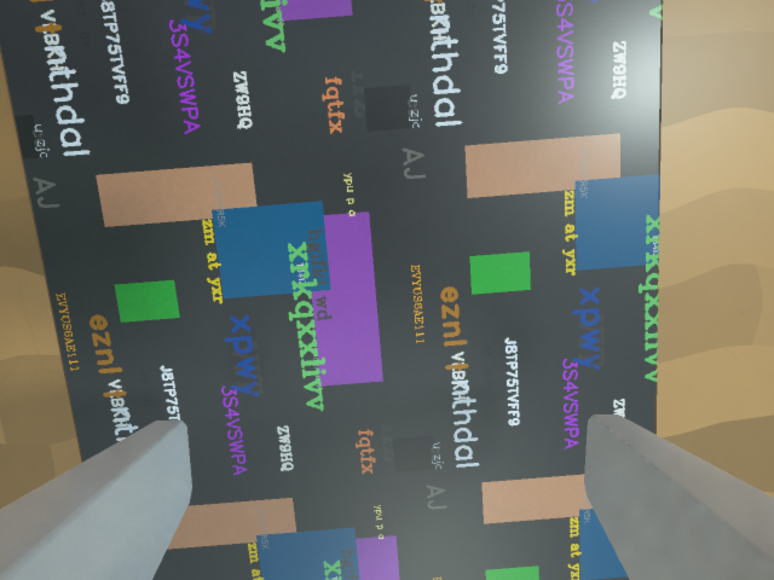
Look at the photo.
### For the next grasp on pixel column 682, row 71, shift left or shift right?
right

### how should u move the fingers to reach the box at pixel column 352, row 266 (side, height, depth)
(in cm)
0.7 to the left / 3.0 up / 2.7 forward

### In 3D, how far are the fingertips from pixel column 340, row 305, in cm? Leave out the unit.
3.6

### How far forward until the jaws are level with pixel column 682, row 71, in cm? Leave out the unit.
5.6

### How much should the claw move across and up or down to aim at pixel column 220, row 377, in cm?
3.7 to the left / 0.5 up

